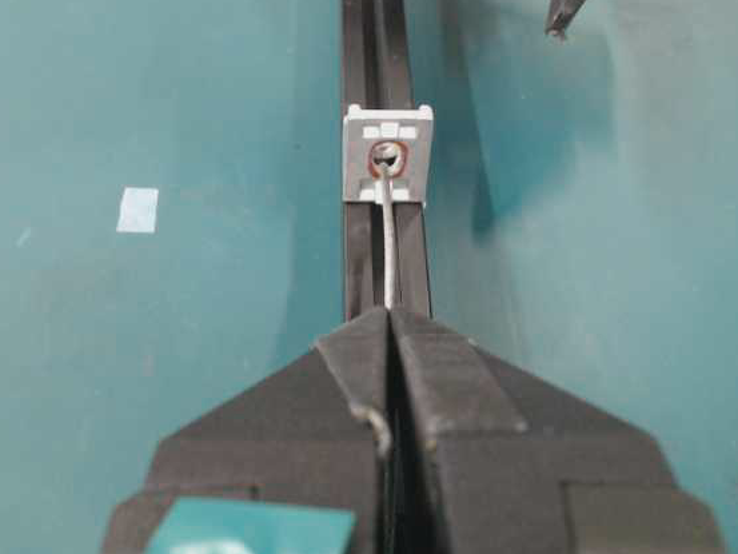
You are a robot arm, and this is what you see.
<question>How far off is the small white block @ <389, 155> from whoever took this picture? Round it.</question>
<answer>Around 20 centimetres.</answer>
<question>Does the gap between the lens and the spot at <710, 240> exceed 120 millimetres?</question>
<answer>yes</answer>
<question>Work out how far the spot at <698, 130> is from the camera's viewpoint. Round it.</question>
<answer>Somewhere near 30 centimetres.</answer>
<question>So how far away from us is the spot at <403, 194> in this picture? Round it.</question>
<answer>Roughly 21 centimetres.</answer>
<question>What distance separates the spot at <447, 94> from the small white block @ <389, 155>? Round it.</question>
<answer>~11 centimetres</answer>
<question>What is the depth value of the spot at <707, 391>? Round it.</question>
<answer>Its depth is about 23 centimetres.</answer>
